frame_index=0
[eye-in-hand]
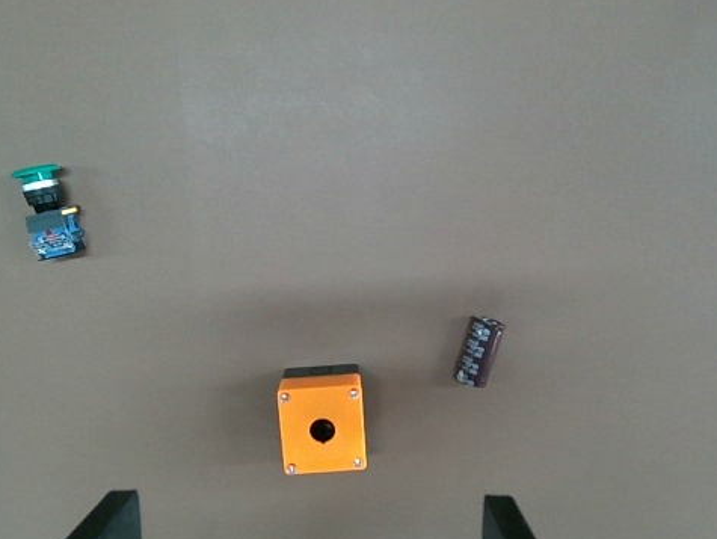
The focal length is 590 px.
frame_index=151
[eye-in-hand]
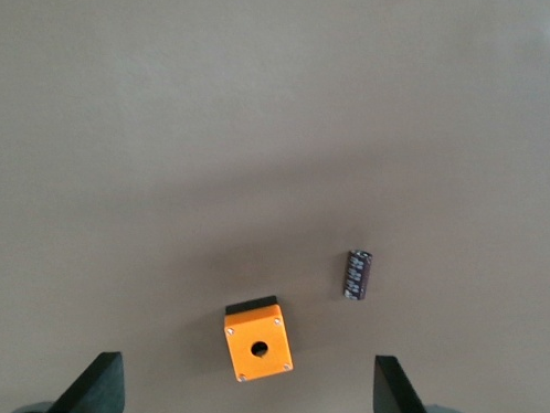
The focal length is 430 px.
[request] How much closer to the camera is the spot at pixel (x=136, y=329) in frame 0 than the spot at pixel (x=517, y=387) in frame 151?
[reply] 118 millimeters.
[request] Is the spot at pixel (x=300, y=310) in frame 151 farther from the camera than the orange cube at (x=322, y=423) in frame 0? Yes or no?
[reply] Yes.
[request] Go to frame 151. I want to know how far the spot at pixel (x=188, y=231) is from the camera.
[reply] 554 millimeters.
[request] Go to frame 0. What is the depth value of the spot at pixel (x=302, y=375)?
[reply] 543 millimeters.
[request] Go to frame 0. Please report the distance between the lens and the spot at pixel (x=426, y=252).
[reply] 542 millimeters.
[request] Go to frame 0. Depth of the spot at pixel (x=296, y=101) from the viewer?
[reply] 519 millimeters.
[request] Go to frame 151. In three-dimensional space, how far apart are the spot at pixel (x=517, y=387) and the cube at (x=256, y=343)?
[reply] 435 millimeters.
